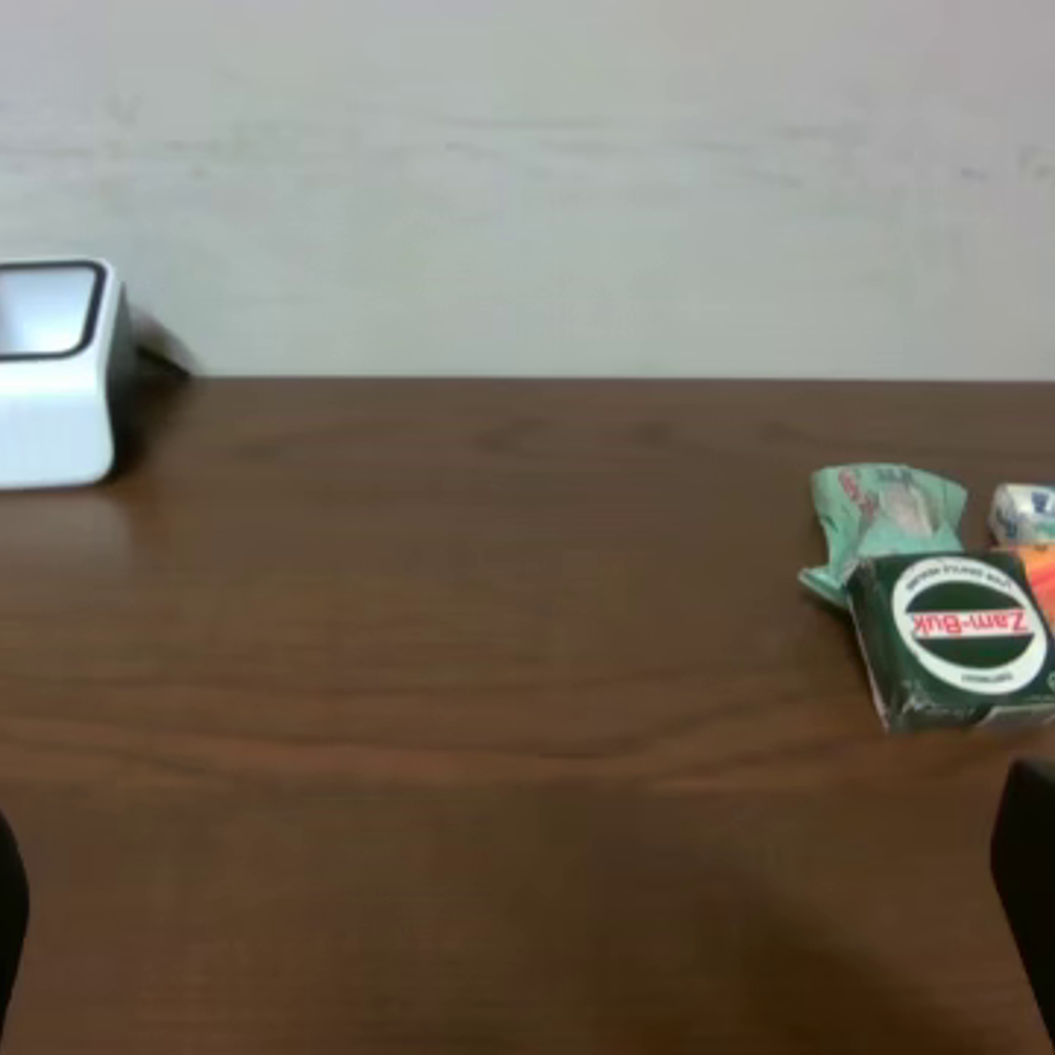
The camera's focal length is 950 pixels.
**Question:** How wide should I open the fingers to get around the dark green Zam-Buk pack seen at (950, 625)?
**Answer:** Approximately 6.4 centimetres.

**Question:** Which one's further back, the teal packet seen at (886, 502) or the dark green Zam-Buk pack seen at (950, 625)?
**Answer:** The teal packet is further.

**Question:** Estimate the true distance between the dark green Zam-Buk pack seen at (950, 625) and the teal packet seen at (886, 502).
**Answer:** Somewhere around 9.1 centimetres.

